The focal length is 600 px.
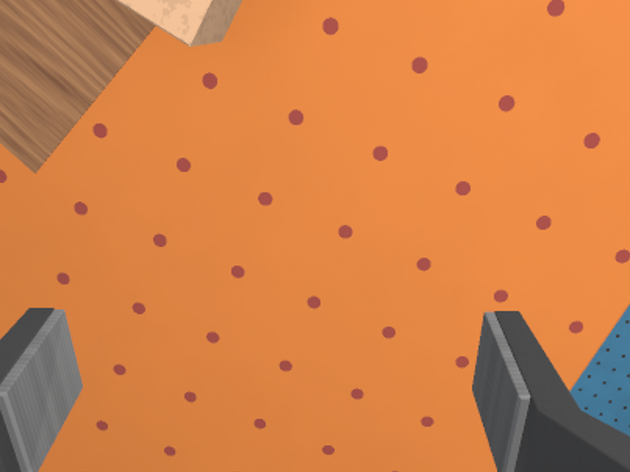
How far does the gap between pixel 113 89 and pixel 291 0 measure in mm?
100

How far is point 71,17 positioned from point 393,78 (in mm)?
158

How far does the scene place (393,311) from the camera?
33.3cm

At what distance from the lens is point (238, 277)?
13.24 inches

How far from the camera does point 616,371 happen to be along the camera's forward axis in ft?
3.737

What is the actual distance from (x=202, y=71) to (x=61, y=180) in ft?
0.327

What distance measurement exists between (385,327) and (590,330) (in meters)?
0.112

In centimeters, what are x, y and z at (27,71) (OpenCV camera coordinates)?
(-14.4, -8.2, 30.9)

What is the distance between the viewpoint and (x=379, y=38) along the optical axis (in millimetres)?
286

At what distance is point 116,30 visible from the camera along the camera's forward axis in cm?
29.7

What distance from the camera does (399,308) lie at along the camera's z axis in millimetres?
332

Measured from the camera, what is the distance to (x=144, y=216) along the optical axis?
33.0 centimetres

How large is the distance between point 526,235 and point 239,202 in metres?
0.151

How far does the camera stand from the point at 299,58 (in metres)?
0.293

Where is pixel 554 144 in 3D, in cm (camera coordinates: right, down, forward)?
(11.7, -4.5, 29.4)

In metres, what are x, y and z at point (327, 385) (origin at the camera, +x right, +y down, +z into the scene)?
(0.008, 0.089, 0.354)

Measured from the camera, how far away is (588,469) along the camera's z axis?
0.287 feet
